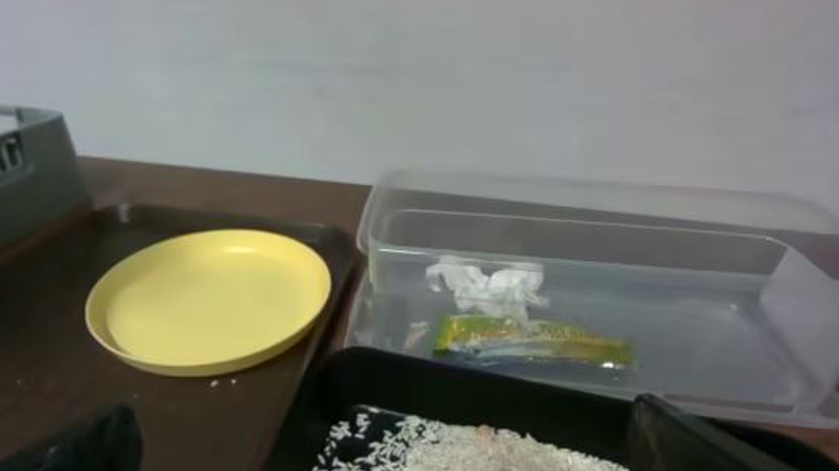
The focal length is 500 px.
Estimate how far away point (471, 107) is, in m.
0.54
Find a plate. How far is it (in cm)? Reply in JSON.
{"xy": [210, 301], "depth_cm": 40.0}
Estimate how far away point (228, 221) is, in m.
0.52
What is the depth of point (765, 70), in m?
0.47
